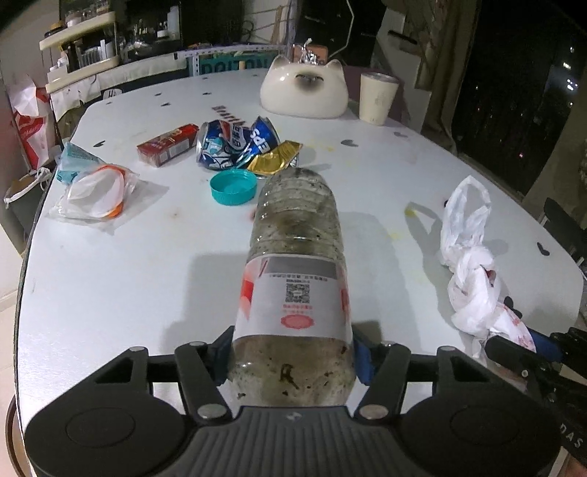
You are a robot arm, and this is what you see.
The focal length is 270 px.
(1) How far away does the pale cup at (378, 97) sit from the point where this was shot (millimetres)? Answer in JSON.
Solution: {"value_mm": 434}
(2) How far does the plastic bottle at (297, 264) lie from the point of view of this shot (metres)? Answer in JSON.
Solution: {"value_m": 0.130}
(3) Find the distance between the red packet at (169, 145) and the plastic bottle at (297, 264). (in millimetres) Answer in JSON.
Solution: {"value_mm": 305}
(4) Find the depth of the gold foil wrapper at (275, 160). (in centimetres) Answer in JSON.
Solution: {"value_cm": 28.9}
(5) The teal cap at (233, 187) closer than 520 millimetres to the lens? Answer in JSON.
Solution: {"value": true}
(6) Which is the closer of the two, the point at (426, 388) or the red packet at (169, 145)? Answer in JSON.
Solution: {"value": "point at (426, 388)"}
